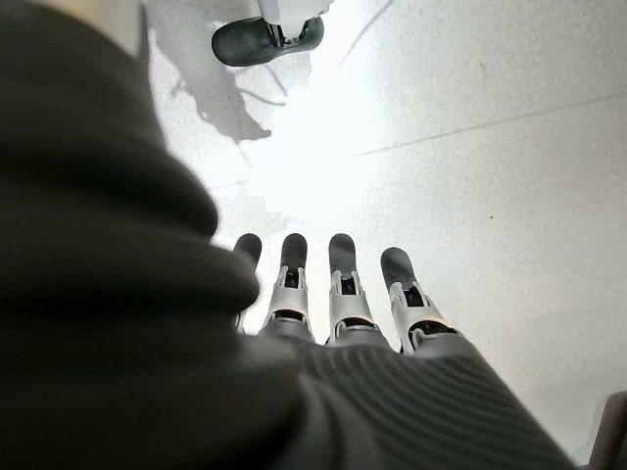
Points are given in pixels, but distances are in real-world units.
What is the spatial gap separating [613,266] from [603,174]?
24.3 centimetres

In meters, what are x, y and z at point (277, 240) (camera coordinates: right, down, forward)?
(-0.021, 0.006, 0.588)

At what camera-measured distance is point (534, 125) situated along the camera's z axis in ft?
1.796

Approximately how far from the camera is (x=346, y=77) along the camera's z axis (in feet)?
1.659

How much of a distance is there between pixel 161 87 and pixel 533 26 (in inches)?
25.36

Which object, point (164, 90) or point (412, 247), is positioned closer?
point (164, 90)

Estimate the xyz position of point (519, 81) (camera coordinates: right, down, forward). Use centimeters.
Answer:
(41.8, -28.1, 51.9)

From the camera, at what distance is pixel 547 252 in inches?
25.25

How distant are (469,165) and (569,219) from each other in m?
0.277

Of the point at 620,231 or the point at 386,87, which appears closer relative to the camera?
the point at 386,87

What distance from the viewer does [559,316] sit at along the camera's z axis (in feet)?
2.304

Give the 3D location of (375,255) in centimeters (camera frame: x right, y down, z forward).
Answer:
(18.6, 3.7, 61.8)

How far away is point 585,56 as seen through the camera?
50.9cm

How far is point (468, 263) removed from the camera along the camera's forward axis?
2.095 feet

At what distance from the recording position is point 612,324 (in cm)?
72.6

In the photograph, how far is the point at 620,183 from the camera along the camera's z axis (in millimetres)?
602

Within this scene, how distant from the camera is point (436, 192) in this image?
58.2 centimetres

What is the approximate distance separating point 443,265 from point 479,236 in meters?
0.095

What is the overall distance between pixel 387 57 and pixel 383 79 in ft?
0.114

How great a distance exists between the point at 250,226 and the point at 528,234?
1.952ft

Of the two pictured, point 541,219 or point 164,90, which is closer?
point 164,90
